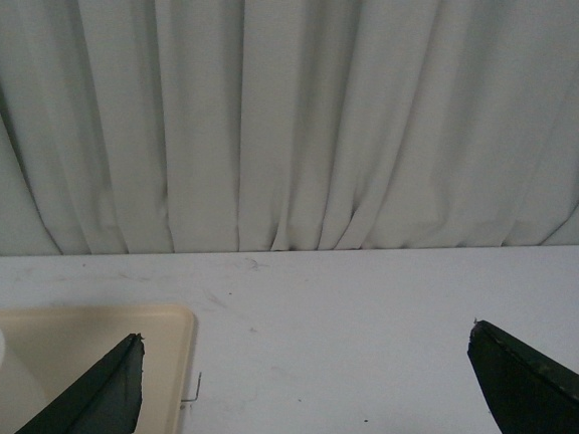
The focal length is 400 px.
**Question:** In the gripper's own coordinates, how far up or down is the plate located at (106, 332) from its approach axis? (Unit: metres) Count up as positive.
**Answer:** -0.26

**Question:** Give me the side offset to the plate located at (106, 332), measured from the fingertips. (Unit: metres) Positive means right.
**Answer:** -0.19

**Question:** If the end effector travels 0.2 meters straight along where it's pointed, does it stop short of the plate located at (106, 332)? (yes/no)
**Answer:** Yes

